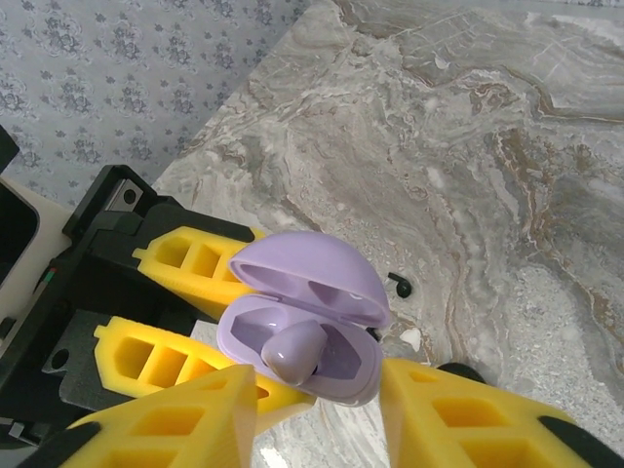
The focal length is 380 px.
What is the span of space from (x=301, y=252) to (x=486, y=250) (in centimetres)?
31.6

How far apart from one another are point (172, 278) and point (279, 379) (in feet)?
0.155

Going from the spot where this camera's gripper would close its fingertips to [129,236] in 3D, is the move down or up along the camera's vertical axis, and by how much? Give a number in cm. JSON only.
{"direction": "up", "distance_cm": 3.5}

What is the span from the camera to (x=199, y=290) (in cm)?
12.1

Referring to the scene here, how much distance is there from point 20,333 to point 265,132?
51.8 cm

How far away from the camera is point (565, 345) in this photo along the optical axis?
0.991ft

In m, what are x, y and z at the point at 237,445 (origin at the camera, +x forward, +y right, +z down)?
(0.074, -0.015, 0.041)

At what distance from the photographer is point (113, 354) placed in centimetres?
10.9

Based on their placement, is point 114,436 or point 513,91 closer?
point 114,436

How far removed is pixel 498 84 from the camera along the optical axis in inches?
17.46

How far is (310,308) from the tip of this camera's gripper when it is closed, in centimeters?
2.1

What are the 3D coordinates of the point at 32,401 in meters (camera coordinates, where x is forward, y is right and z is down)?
(0.116, -0.087, 0.051)

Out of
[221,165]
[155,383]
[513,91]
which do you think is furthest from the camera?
[221,165]

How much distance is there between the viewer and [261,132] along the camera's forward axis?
23.70 inches

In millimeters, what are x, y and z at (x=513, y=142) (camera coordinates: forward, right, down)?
(401, 212, -97)

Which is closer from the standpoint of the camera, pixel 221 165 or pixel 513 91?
pixel 513 91

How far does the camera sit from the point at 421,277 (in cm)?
38.1

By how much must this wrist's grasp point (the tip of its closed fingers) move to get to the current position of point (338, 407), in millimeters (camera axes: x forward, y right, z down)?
(266, 23, 128)

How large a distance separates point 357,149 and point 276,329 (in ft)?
1.370

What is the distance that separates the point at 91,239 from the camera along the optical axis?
0.130 m

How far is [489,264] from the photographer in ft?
1.169

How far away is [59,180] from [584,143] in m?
0.733

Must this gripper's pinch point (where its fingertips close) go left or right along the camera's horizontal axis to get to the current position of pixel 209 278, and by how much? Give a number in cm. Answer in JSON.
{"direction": "left", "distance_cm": 3.4}

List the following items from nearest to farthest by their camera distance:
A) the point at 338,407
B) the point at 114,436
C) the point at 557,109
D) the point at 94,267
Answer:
the point at 114,436 → the point at 94,267 → the point at 338,407 → the point at 557,109

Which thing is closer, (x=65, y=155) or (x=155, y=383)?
(x=155, y=383)

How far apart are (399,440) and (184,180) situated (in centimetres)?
62.0

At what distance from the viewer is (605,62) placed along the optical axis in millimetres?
396
